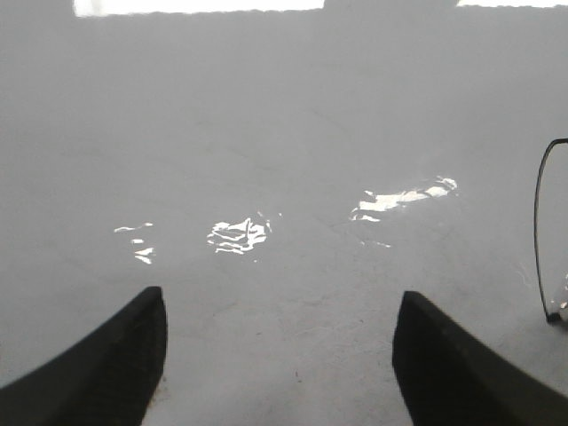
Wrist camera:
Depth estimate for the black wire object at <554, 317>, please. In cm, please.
approx. 27.1 cm

